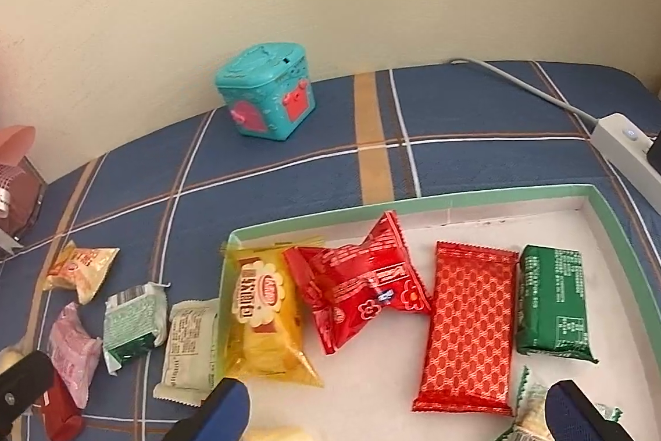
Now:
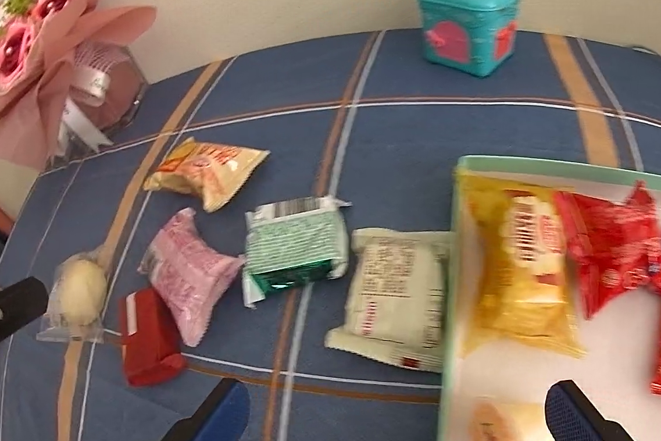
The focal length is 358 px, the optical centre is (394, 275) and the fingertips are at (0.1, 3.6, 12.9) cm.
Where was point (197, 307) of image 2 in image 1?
[79, 379]
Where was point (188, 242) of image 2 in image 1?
[68, 331]
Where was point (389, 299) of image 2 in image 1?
[186, 357]
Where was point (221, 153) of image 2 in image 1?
[85, 256]
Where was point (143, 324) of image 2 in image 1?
[52, 396]
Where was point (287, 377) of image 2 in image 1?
[142, 424]
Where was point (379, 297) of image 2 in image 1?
[180, 356]
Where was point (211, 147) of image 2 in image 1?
[79, 252]
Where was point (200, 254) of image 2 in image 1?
[75, 339]
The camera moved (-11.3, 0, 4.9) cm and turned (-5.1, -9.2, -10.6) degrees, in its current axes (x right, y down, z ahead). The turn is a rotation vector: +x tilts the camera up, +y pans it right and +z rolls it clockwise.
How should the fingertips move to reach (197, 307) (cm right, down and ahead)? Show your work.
In image 1: (79, 379)
Lens distortion: too large to triangulate
Depth ≈ 19.2 cm
Right of the camera ≈ -11.9 cm
Down from the camera ≈ 1.9 cm
Offset = (right, down, depth) - fingertips = (-11.9, 1.9, 19.2) - (0.1, 3.6, 12.9) = (-12.0, -1.7, 6.3) cm
Would closing now pinch that exact spot? no
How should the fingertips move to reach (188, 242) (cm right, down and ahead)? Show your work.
In image 1: (68, 331)
Lens distortion: too large to triangulate
Depth ≈ 20.5 cm
Right of the camera ≈ -13.4 cm
Down from the camera ≈ -2.2 cm
Offset = (right, down, depth) - fingertips = (-13.4, -2.2, 20.5) - (0.1, 3.6, 12.9) = (-13.5, -5.8, 7.6) cm
Would closing now pinch that exact spot? no
